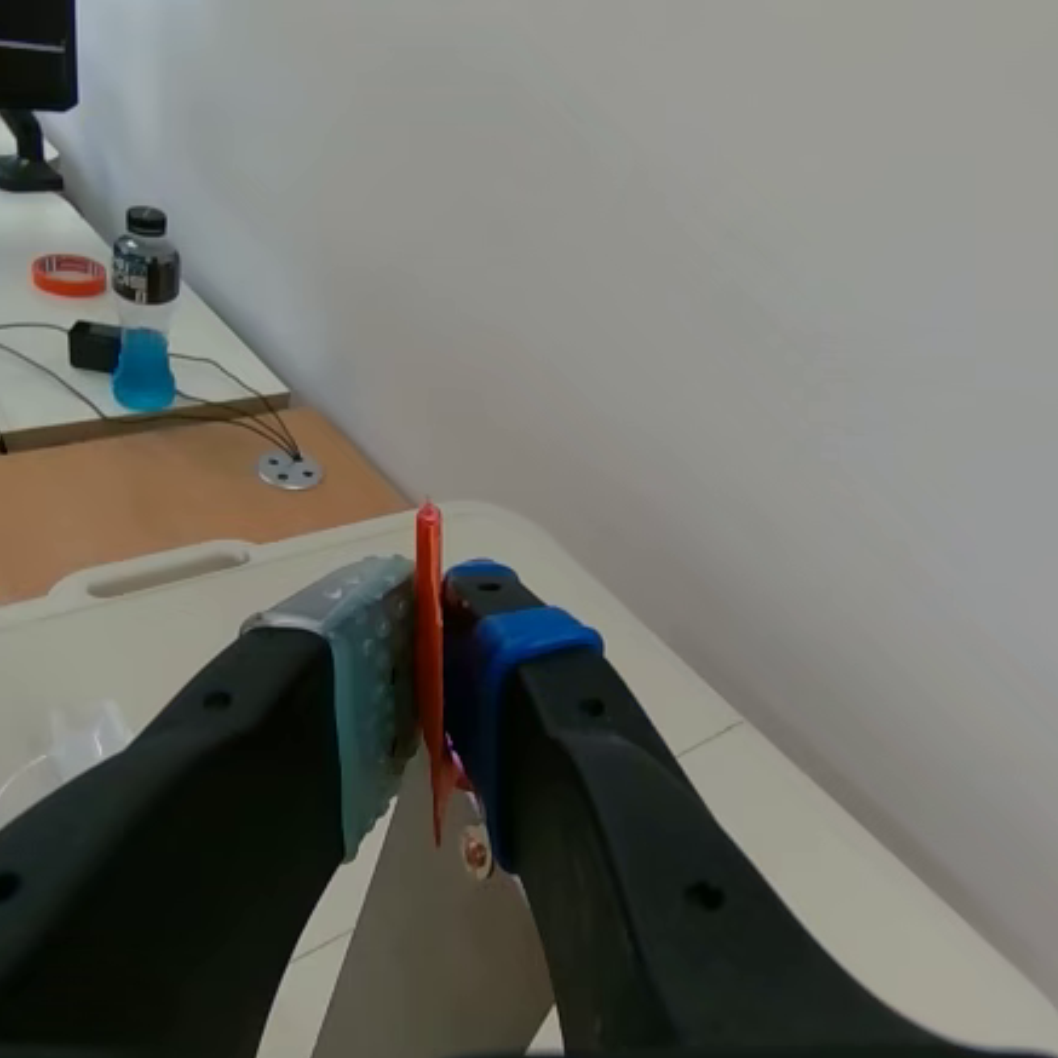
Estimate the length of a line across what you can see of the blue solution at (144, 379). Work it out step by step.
Real size ≈ 9.0 cm
Edge pixels: (144, 330), (144, 410)
Size in the image = 410 - 330 = 80 px
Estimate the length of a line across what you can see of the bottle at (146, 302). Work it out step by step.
Real size ≈ 22.8 cm
Edge pixels: (146, 207), (146, 410)
Size in the image = 410 - 207 = 203 px
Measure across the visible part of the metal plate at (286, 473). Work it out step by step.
Real size ≈ 7.6 cm
Edge pixels: (257, 466), (324, 477)
Size in the image = √((324 - 257)² + (477 - 466)²) = 68 px
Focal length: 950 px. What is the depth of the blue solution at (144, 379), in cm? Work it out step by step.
Distance = focal length × real size / size in the image = 950 × 9.0 / 80 = 106.9 cm
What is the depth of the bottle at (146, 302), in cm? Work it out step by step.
Distance = focal length × real size / size in the image = 950 × 22.8 / 203 = 106.7 cm
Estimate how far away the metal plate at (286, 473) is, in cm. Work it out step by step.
Distance = focal length × real size / size in the image = 950 × 7.6 / 68 = 106.2 cm
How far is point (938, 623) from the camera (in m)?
0.650
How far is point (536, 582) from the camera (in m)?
0.681
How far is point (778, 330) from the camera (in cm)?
68.4
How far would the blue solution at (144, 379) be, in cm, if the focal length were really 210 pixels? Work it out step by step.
Distance = focal length × real size / size in the image = 210 × 9.0 / 80 = 23.6 cm
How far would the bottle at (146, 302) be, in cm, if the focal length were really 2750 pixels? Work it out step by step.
Distance = focal length × real size / size in the image = 2750 × 22.8 / 203 = 308.9 cm
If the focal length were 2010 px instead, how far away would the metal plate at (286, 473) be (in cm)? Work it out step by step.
Distance = focal length × real size / size in the image = 2010 × 7.6 / 68 = 224.6 cm
